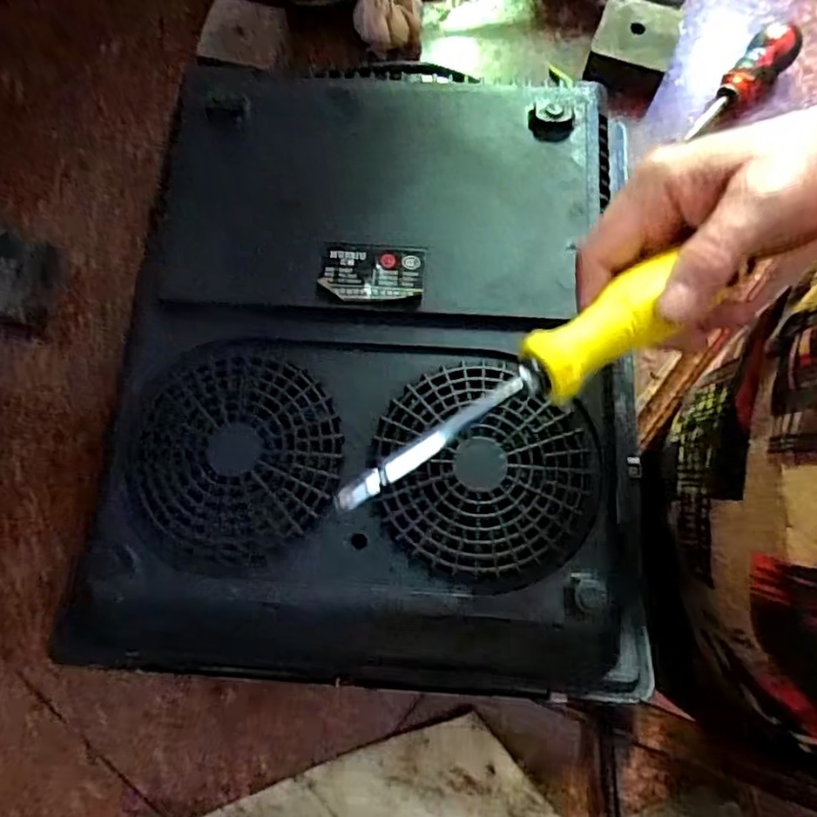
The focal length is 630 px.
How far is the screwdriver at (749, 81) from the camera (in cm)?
46.8
